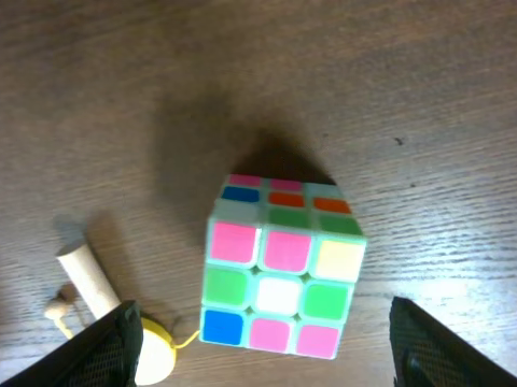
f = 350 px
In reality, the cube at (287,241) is 5.6cm wide.
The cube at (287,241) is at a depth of 12.5cm.
